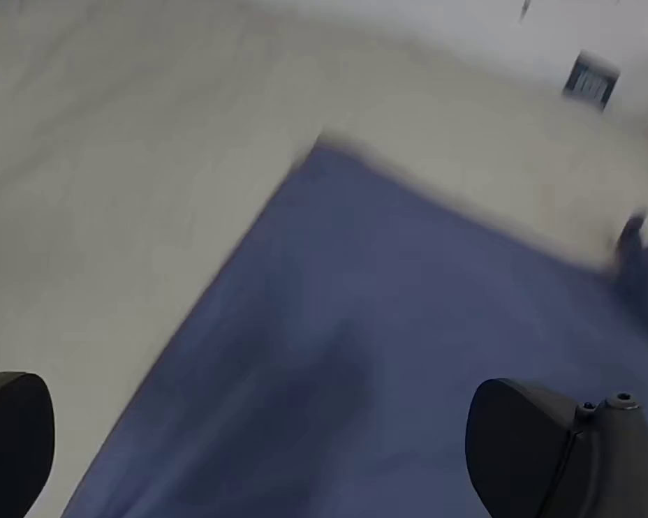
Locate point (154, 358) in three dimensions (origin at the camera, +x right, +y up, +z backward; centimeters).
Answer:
(-11.5, -7.3, -25.8)

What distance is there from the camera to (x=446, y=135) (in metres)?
0.56

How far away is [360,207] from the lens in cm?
40.5

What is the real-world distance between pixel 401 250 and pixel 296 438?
20.2cm

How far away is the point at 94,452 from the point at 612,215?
0.72m

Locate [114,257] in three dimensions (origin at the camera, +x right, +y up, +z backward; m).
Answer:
(-0.169, -0.003, -0.295)

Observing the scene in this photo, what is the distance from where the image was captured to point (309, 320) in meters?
0.31

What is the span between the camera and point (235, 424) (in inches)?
9.78

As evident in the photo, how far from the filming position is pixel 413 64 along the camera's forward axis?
2.462 ft

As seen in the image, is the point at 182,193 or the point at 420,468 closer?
the point at 420,468

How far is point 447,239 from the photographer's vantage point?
41.1 centimetres

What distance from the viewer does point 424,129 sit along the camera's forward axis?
1.809ft

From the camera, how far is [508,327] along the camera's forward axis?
1.178 ft

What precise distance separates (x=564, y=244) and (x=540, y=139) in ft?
0.95

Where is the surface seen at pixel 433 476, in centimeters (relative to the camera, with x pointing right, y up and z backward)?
(8.2, -15.8, -25.8)

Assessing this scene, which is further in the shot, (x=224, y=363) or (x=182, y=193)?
(x=182, y=193)

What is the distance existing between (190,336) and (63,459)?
0.412 ft

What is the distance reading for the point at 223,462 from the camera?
0.23 m

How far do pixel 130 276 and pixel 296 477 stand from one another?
194mm

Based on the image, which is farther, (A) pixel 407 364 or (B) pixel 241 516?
(A) pixel 407 364

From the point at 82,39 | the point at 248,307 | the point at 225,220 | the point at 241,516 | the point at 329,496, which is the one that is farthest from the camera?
the point at 82,39

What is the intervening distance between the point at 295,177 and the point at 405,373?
8.81 inches

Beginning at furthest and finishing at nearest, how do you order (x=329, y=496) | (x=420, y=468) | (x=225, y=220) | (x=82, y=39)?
(x=82, y=39)
(x=225, y=220)
(x=420, y=468)
(x=329, y=496)
